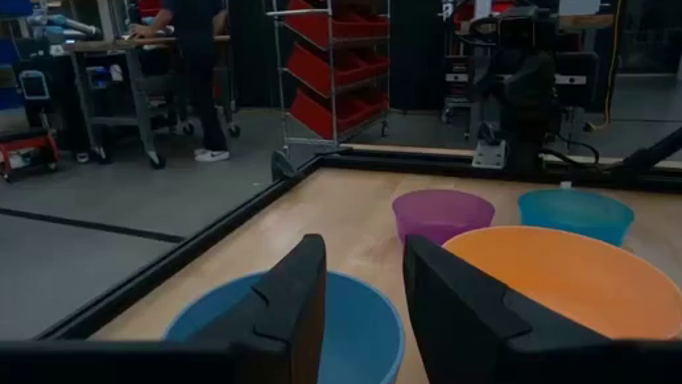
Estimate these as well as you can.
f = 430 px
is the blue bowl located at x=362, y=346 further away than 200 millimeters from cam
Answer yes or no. yes
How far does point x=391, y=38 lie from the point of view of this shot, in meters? around 4.206 meters
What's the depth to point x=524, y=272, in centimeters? around 40.4 centimeters
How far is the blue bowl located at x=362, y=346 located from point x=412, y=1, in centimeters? around 428.5 centimeters
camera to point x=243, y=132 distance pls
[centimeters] around 441.0 centimeters
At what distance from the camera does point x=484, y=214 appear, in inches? around 20.8 inches
